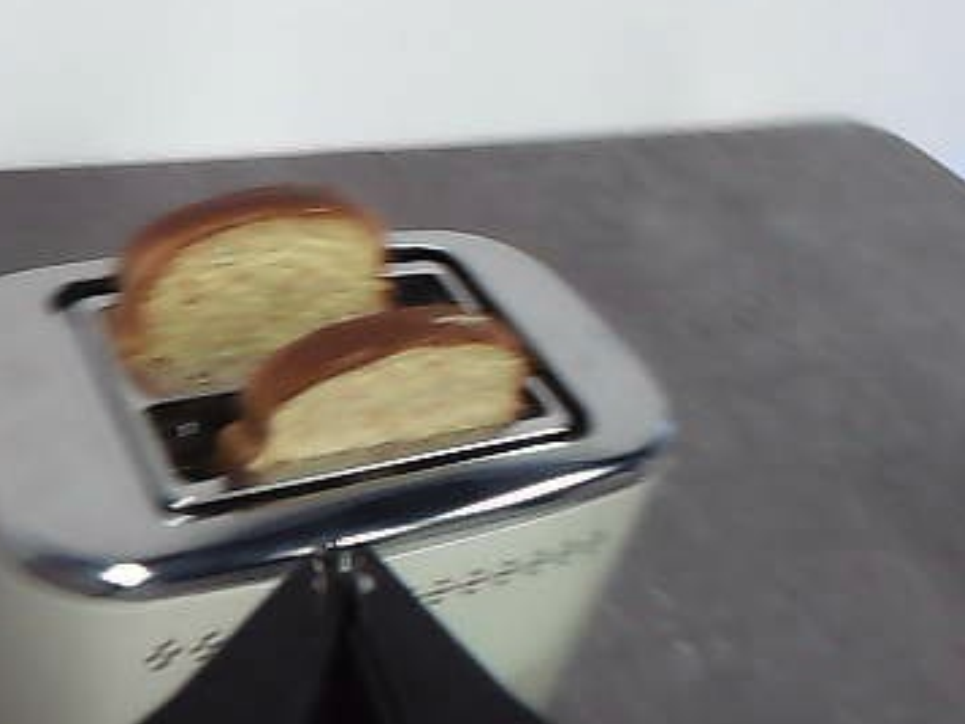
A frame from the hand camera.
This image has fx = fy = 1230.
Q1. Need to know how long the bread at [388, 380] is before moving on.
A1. 3.8 inches.

